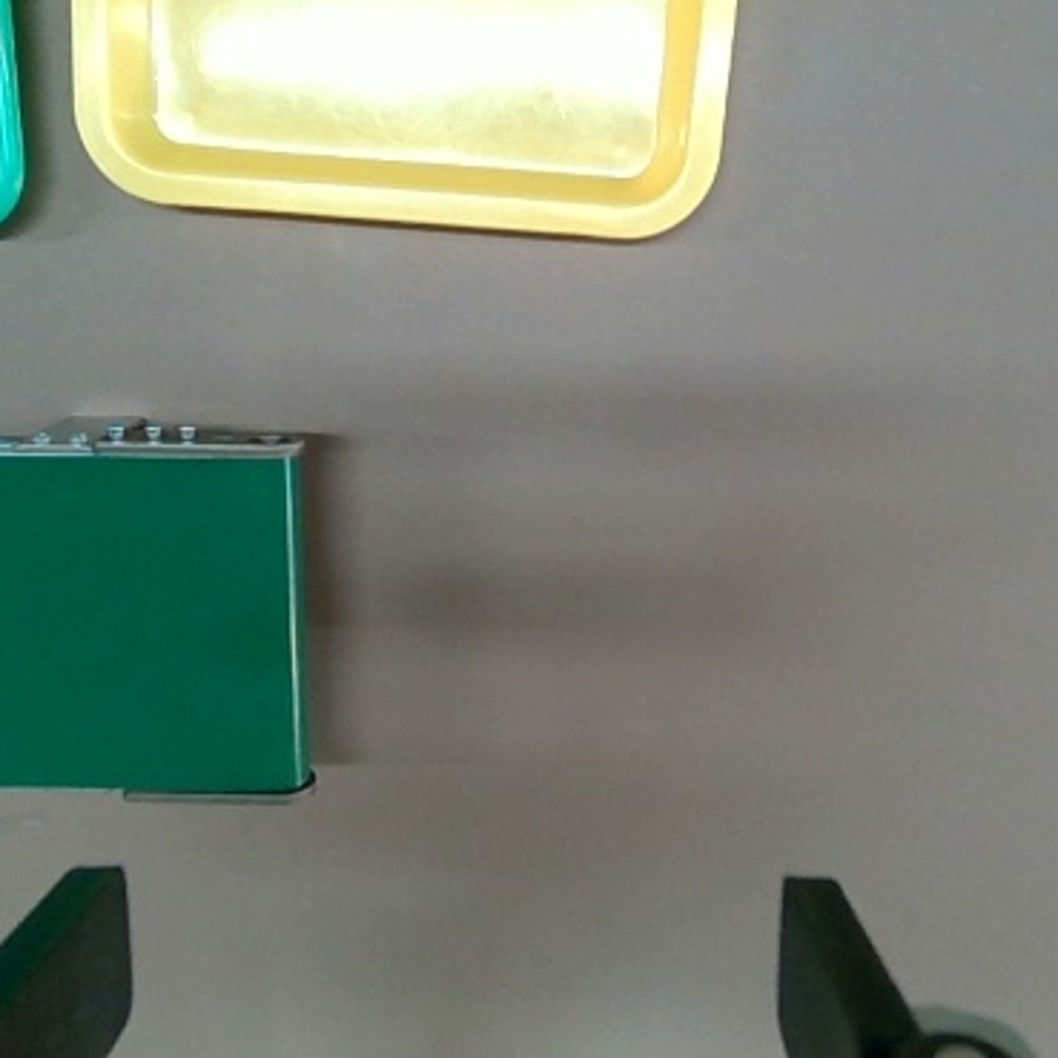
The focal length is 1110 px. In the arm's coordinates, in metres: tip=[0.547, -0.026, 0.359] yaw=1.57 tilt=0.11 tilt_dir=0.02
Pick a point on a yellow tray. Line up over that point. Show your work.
Yellow tray: pixel (374, 12)
Going straight down, the gripper lands at: (504, 452)
Error right in the image: about -0.051 m
Error up in the image: about 0.191 m
Image right, in the arm's axes = (cos(yaw), sin(yaw)) = (cos(1.57), sin(1.57)) = (0.001, 1.000)
Image up, in the arm's axes = (-sin(yaw), cos(yaw)) = (-1.000, 0.001)
Move = error right * image right + error up * image up = -0.051 * (0.001, 1.000) + 0.191 * (-1.000, 0.001) = (-0.191, -0.051) m
New position = tip + move = (0.547, -0.026) + (-0.191, -0.051) = (0.356, -0.077) m
Distance to move = sqrt((-0.191)^2 + (-0.051)^2) = 0.198 m
Lined up before moving (within 0.02 m)? 0.198 >= 0.02, so no
